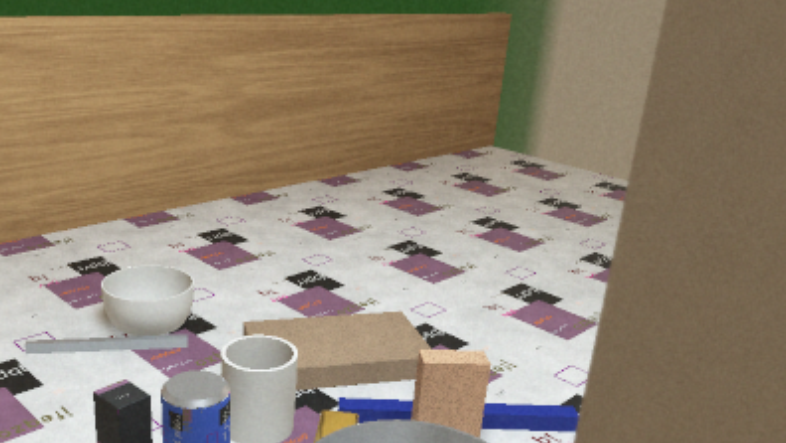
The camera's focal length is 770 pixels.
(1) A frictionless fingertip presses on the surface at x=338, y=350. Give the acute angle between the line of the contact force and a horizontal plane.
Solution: 90°
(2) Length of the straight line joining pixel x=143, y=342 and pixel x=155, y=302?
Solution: 5 centimeters
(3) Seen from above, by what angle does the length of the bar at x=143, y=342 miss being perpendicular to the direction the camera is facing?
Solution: 15°
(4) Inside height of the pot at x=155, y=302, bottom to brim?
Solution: 5 centimeters
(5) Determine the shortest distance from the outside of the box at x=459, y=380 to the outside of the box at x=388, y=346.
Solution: 10 centimeters
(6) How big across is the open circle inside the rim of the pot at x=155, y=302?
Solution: 11 centimeters
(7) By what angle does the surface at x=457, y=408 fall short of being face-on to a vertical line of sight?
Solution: 90°
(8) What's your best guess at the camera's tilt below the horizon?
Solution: 18°
